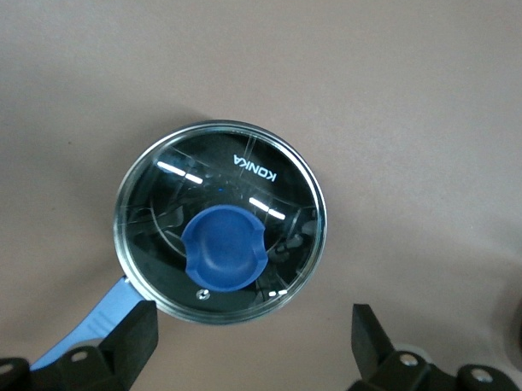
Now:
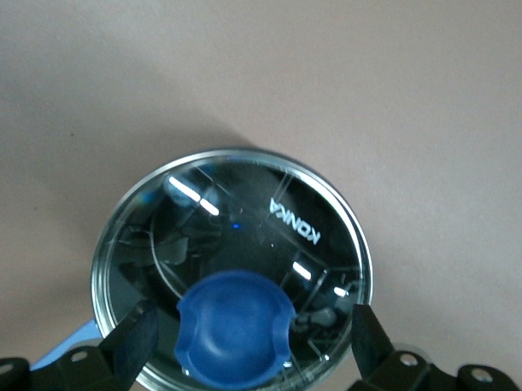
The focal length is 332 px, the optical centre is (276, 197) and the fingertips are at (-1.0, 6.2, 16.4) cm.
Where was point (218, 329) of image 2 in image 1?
[214, 250]
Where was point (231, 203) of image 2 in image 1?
[210, 172]
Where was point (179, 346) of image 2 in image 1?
[189, 267]
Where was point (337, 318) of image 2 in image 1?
[303, 240]
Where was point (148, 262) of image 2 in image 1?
[153, 231]
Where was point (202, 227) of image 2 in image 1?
[192, 195]
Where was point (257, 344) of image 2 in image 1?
[243, 256]
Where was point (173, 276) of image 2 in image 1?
[175, 237]
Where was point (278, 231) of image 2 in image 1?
[253, 187]
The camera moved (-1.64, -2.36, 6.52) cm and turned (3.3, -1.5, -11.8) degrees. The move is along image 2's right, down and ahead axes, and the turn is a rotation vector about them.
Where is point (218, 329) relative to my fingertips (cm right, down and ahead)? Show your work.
In image 1: (214, 250)
Lens distortion: small
Without the rotation = (214, 250) rotated by (-3.3, 1.5, 11.8) degrees = (211, 256)
Shift in y = 256 - 329 = -73 px
Pixels from centre = 256 - 197 = 59 px
Depth = (focal length × move down - pixels from centre × move ahead) / shift = (332 × (-2.36) - 59 × 6.52) / (-73) = (-783.52 - 384.68) / (-73) = -1168.2 / (-73) = 16.0 cm
Right of the camera = (x - centre x) × depth / focal length = (218 - 276) × 16.0 / 332 = -2.8 cm
Down from the camera = (y - centre y) × depth / focal length = (329 - 197) × 16.0 / 332 = 6.4 cm
From the fingertips = (right, down, depth) - fingertips = (-2.8, 6.4, 16.0) - (-1.0, 6.2, 16.4) = (-1.8, 0.2, -0.4) cm
Would the fingertips close on that exact spot? yes
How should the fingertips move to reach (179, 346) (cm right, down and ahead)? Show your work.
In image 1: (189, 267)
Lens distortion: small
Without the rotation = (189, 267) rotated by (-3.3, 1.5, 11.8) degrees = (183, 268)
Shift in y = 268 - 346 = -78 px
Pixels from centre = 268 - 197 = 71 px
Depth = (focal length × move down - pixels from centre × move ahead) / shift = (332 × (-2.36) - 71 × 6.52) / (-78) = (-783.52 - 462.92) / (-78) = -1246.44 / (-78) = 16.0 cm
Right of the camera = (x - centre x) × depth / focal length = (179 - 276) × 16.0 / 332 = -4.7 cm
Down from the camera = (y - centre y) × depth / focal length = (346 - 197) × 16.0 / 332 = 7.2 cm
From the fingertips = (right, down, depth) - fingertips = (-4.7, 7.2, 16.0) - (-1.0, 6.2, 16.4) = (-3.7, 1.0, -0.4) cm
Would the fingertips close on that exact spot? maybe
